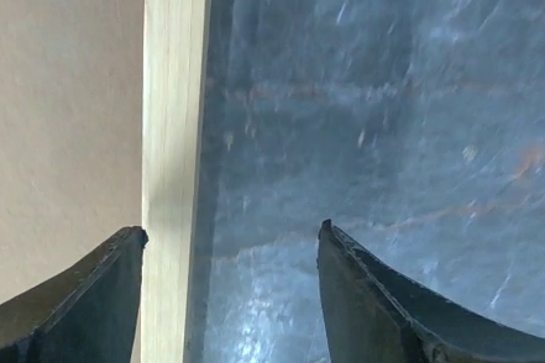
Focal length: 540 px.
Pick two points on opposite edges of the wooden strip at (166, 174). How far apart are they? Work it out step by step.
True size ≈ 1.6 cm
Edge pixels: (143, 174), (197, 175)
Apparent size = sqrt((197 - 143)^2 + (175 - 174)^2) = 54 px
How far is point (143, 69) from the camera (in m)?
0.145
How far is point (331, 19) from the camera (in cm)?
14.4
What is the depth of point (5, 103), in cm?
15.5
